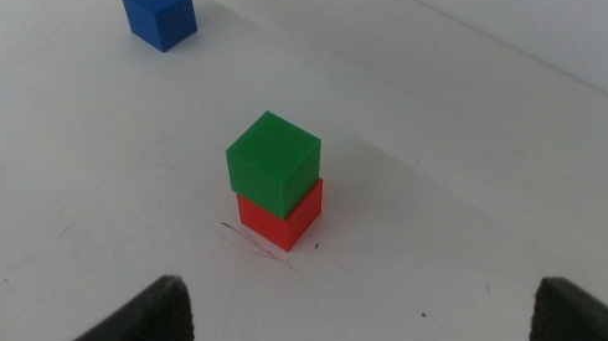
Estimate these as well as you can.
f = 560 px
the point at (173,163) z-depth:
53.2 cm
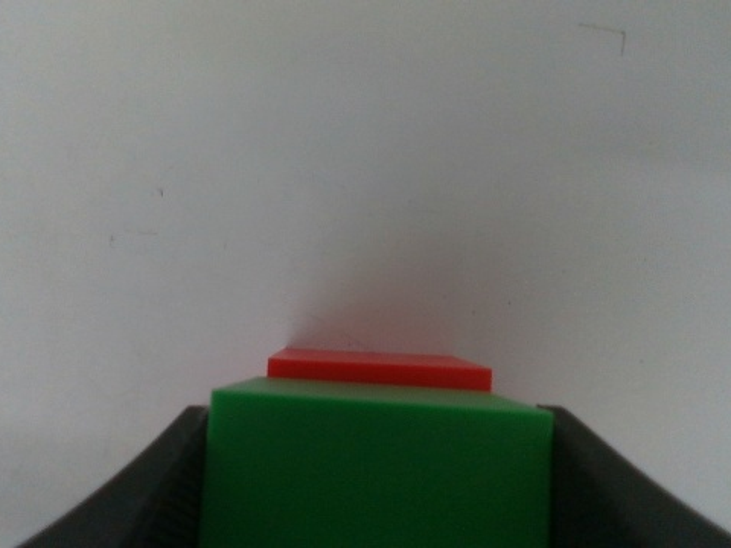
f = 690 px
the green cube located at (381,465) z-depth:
10.5 cm
